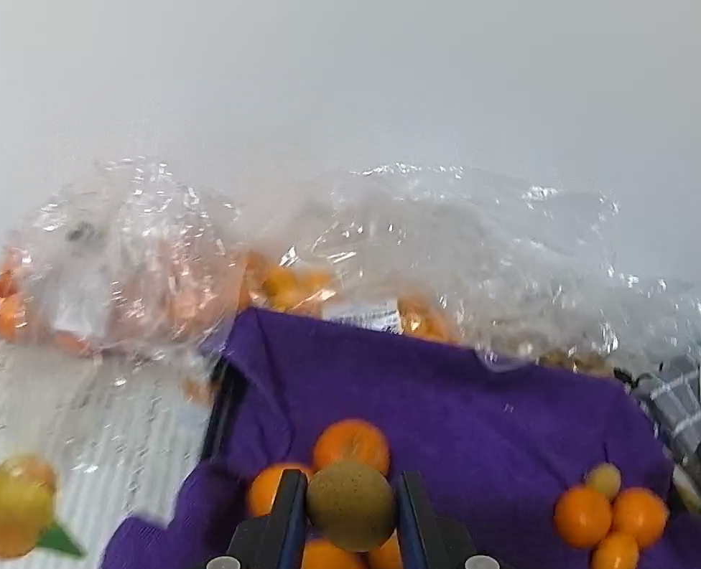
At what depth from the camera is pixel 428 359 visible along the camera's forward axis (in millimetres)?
307

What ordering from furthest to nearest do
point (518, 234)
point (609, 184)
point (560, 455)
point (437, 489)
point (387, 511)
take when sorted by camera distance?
point (609, 184) > point (518, 234) > point (560, 455) > point (437, 489) > point (387, 511)

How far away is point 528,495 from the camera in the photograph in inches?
9.56

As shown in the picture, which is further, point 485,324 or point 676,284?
point 676,284

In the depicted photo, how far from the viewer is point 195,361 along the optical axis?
0.802 feet

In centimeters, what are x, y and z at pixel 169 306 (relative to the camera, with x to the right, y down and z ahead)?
(-11.4, 1.0, 26.4)

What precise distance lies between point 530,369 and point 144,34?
16.08 inches

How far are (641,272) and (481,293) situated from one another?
10.63 inches

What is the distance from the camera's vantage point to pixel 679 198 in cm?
41.2

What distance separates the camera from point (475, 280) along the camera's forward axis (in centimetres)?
35.0

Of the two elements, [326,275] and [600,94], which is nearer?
[326,275]

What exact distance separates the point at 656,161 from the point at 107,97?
534 mm

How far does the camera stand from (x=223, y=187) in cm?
35.9

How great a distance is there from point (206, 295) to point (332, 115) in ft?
0.589

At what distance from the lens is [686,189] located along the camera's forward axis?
1.335 feet

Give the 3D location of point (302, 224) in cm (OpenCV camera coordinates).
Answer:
(-3.6, -4.7, 33.8)

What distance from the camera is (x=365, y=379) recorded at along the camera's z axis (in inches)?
11.73
